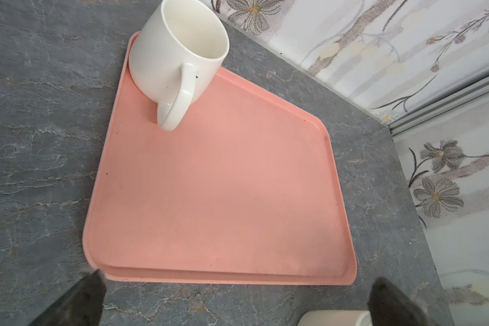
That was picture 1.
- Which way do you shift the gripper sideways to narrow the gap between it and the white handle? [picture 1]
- Left.
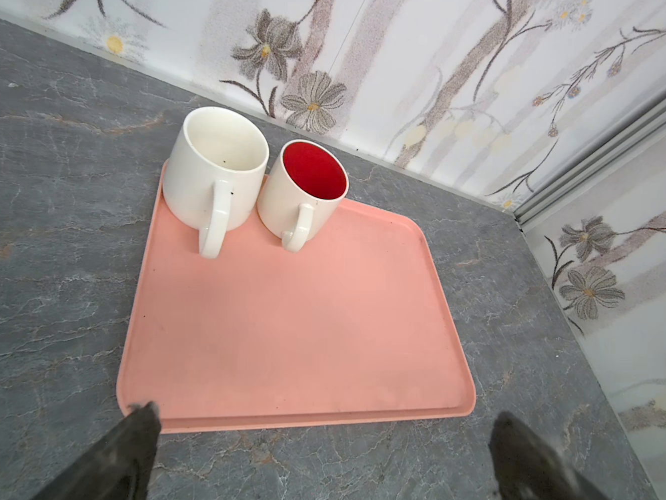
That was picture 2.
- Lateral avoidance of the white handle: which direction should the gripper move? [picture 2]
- Right.
